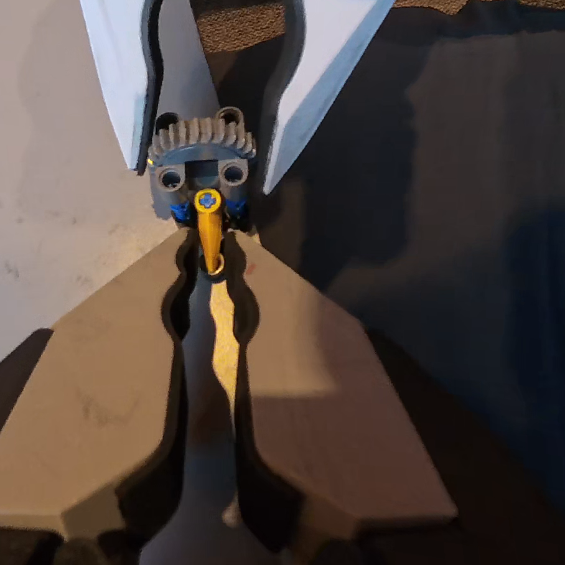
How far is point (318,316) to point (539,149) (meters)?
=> 0.205 meters
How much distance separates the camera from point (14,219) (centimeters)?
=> 15.2 centimeters
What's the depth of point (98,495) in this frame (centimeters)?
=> 6.3 centimeters
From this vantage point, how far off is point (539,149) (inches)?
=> 10.1 inches
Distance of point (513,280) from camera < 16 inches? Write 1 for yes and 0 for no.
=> 1
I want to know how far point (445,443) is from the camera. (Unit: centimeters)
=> 7.8 centimeters
